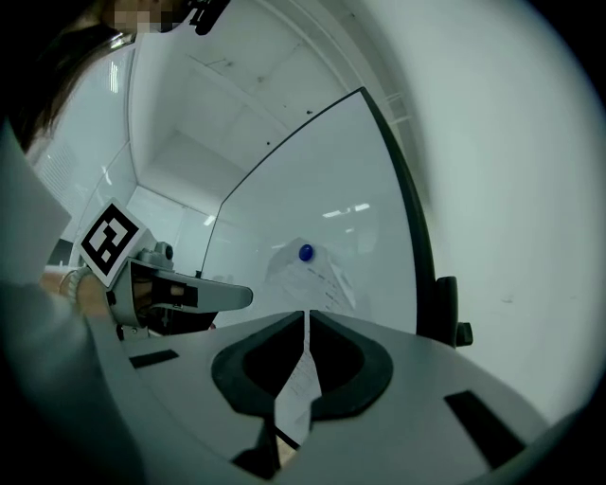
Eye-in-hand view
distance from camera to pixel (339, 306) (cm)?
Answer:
17.4
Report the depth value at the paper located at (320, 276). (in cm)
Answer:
21.1
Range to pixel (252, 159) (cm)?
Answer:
240.4
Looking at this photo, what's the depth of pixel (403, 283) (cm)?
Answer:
13.1
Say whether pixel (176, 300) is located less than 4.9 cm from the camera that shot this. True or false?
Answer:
false
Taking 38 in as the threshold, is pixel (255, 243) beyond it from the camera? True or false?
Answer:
false
